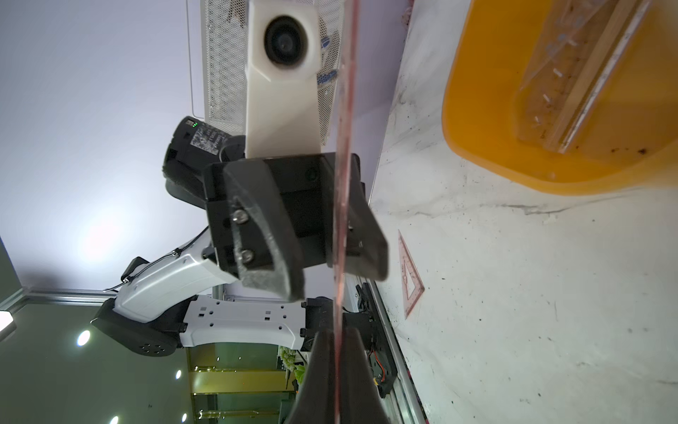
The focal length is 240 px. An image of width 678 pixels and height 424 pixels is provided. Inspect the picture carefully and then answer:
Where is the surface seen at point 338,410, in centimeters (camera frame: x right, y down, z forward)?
(0.1, 5.1, 6.4)

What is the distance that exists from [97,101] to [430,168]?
0.720 metres

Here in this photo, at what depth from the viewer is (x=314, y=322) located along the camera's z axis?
0.422 metres

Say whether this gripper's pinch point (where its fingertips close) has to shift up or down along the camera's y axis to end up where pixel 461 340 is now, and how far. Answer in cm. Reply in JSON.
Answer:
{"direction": "down", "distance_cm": 8.3}

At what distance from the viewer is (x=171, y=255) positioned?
320mm

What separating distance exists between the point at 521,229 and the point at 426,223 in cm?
14.3

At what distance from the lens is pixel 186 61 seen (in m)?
0.523

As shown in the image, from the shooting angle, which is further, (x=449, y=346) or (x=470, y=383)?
(x=449, y=346)

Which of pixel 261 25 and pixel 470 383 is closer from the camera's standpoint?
pixel 261 25

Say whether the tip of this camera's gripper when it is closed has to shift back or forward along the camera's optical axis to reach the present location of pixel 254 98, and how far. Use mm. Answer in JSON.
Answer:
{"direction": "forward", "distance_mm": 36}

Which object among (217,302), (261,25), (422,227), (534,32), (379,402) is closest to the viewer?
(379,402)

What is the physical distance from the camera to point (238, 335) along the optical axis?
40.2 centimetres

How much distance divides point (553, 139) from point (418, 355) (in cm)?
28.6

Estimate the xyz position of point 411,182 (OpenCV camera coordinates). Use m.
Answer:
(0.128, -0.039, 0.397)

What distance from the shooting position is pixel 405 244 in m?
0.392

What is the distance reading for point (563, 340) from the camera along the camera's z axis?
0.163 meters

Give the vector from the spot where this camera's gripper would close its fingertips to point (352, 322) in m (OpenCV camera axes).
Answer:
(0.034, 0.156, 0.362)

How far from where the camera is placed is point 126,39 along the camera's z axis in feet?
1.627

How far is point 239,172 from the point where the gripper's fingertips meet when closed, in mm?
85

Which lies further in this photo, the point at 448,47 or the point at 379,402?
the point at 448,47

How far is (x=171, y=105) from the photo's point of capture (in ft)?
1.816

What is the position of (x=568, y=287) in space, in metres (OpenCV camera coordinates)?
(0.160, 0.051, 0.163)

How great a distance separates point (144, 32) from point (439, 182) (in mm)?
644

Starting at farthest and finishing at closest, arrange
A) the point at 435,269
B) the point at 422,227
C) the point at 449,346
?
the point at 422,227 → the point at 435,269 → the point at 449,346

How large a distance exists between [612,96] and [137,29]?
73.2 centimetres

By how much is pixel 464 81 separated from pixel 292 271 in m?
0.217

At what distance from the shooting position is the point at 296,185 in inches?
5.76
